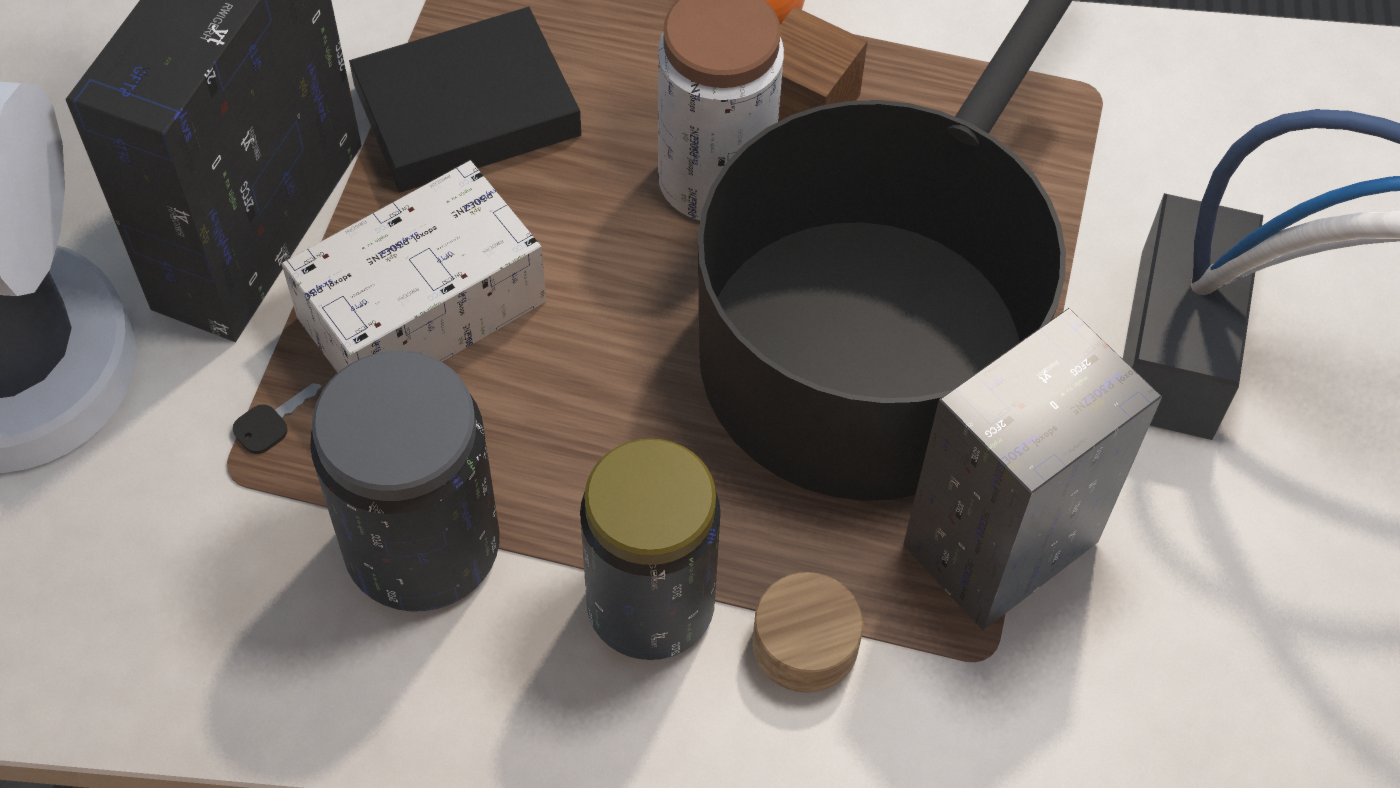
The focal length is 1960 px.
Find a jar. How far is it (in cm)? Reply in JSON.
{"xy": [406, 479], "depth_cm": 95.4}
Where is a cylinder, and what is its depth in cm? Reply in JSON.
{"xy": [807, 632], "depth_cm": 104.0}
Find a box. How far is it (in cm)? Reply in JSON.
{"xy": [217, 145], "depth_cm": 105.0}
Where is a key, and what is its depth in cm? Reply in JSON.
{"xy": [269, 422], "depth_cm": 112.8}
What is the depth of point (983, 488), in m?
0.975
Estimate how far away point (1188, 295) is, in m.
1.115
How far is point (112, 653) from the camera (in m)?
1.060
